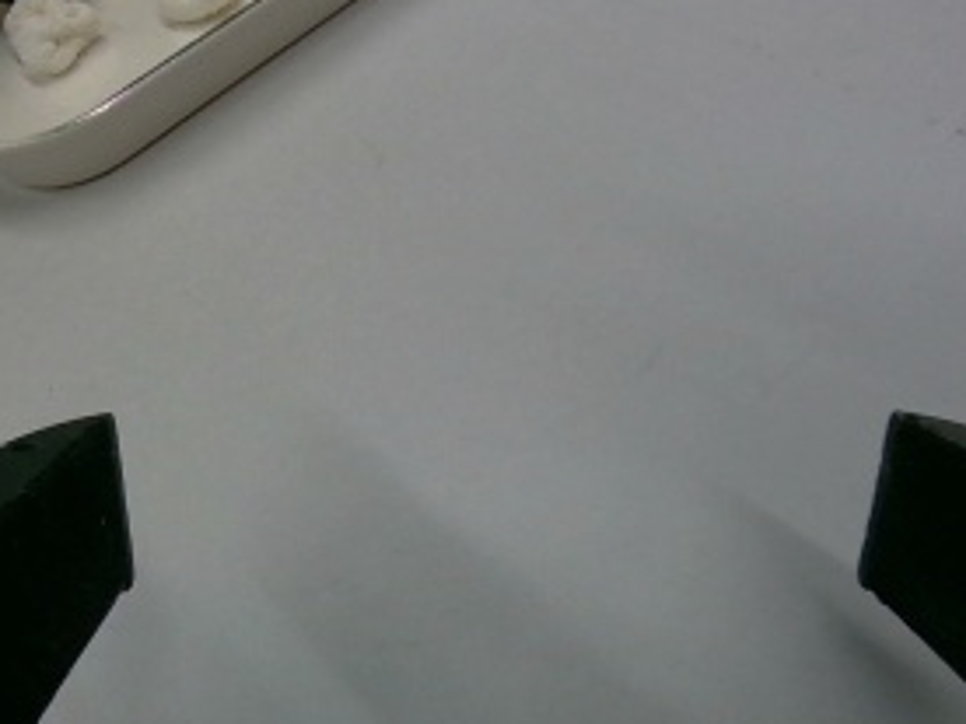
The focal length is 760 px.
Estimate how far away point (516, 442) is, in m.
0.12
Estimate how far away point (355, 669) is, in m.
0.11
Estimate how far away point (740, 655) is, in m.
0.10
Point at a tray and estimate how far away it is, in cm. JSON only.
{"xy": [138, 96], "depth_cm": 17.0}
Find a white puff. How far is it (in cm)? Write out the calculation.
Location: (50, 22)
Opposite edges: (16, 47), (91, 10)
Size in pixels = sqrt((91 - 16)**2 + (47 - 10)**2) = 84 px
Physical size ~ 2.2 cm
Distance from the camera = focal length * physical size / size in pixels = 760 * 2.2 / 84 = 19.9 cm
